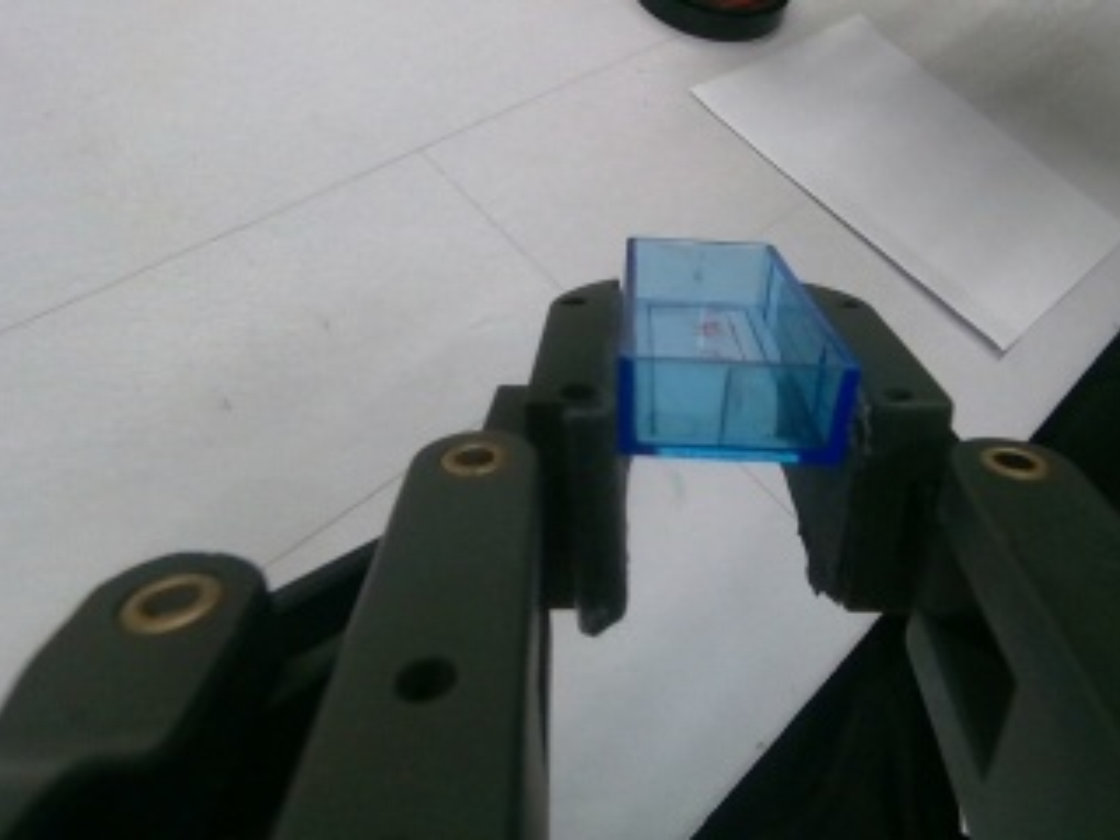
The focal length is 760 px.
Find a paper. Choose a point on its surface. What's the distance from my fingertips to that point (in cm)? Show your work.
Where the fingertips would meet: pixel (684, 387), depth ≈ 10.8 cm
Paper: pixel (890, 148), depth ≈ 29.4 cm
Forward = object depth - fingertip depth = 29.4 - 10.8 = 18.6 cm
Right of the fingertips ≈ 8.8 cm
Down from the fingertips ≈ -10.1 cm
Total distance = sqrt(forward^2 + right^2 + down^2) = sqrt(18.6^2 + 8.8^2 + (-10.1)^2) = 22.9 cm
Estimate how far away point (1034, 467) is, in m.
0.08
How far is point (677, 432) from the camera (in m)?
0.09
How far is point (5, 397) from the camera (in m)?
0.18
